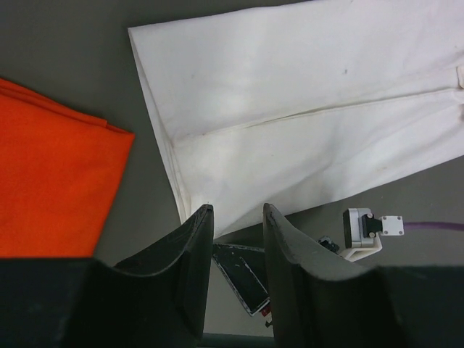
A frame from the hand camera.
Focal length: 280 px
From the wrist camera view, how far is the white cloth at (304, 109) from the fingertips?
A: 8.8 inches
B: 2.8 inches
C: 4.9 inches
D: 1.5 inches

A

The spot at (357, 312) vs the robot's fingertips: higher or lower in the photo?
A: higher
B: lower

B

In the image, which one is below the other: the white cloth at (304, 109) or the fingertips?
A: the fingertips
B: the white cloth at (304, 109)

A

